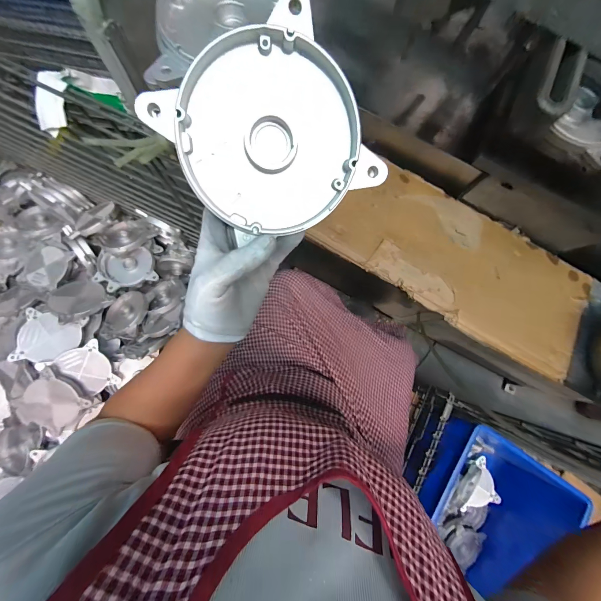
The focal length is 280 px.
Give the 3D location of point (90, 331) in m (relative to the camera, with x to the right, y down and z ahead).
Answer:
(-0.623, 0.091, 0.818)

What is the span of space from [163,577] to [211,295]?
0.17 meters

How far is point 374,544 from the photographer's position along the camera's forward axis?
0.702 feet

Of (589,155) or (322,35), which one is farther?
(322,35)

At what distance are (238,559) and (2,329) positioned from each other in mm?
1195

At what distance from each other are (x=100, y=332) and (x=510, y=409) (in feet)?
5.60

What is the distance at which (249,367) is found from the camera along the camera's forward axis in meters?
0.50

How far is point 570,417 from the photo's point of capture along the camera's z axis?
1.29 m

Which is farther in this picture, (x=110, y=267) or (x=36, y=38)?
(x=36, y=38)

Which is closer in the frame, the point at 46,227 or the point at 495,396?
the point at 46,227

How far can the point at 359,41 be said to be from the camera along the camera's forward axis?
1.499 ft

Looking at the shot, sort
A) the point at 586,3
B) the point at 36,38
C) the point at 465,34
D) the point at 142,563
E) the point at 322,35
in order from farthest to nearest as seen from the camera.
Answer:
1. the point at 36,38
2. the point at 322,35
3. the point at 465,34
4. the point at 586,3
5. the point at 142,563

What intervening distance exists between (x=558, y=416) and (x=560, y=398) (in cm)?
9.5

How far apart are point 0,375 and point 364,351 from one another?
107.1cm

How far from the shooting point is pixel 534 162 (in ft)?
1.29

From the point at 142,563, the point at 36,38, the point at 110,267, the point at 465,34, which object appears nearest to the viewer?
the point at 142,563

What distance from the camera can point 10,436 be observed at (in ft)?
2.60

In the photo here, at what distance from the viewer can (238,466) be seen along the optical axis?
0.709 feet

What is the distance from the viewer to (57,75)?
0.38 metres

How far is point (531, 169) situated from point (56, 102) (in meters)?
0.68

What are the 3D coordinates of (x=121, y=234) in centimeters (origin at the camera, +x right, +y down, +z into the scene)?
(-57.1, -21.1, 88.0)

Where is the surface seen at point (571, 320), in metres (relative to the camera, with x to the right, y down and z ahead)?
(0.464, 0.033, 0.471)

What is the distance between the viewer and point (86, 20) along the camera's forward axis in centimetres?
27.7
